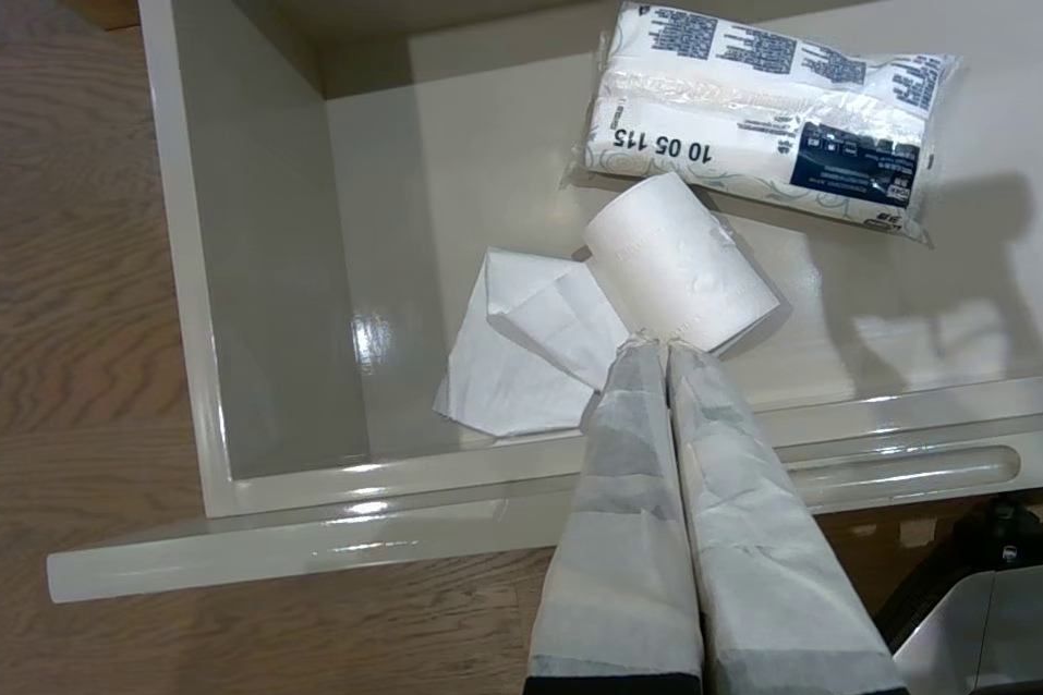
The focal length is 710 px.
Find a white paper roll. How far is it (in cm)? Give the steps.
Pixel: (681, 284)
Edge pixels: (615, 198), (725, 342)
Size in the image = sqrt((725 - 615)^2 + (342 - 198)^2) = 181 px
Actual size: about 10.1 cm
Depth = focal length * actual size / size in the image = 710 * 10.1 / 181 = 39.6 cm
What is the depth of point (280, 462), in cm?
34.7
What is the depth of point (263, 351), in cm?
34.3
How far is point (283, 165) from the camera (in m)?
0.389
